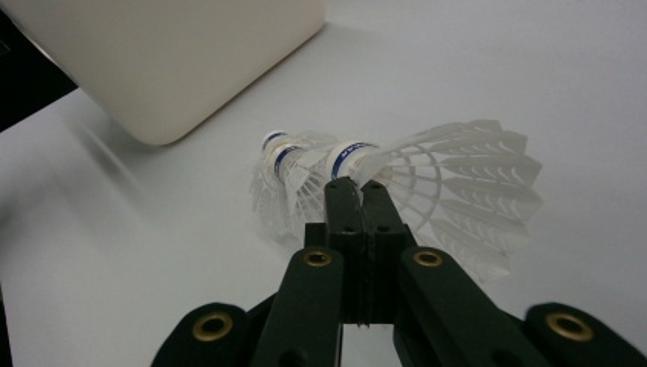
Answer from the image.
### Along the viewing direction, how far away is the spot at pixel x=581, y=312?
5.5 centimetres

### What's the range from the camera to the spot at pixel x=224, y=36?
28.3 centimetres

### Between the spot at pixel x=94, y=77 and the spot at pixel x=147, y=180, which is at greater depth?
The spot at pixel x=147, y=180

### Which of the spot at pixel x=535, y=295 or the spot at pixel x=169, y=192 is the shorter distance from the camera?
The spot at pixel x=535, y=295

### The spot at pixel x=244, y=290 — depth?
18.6 centimetres

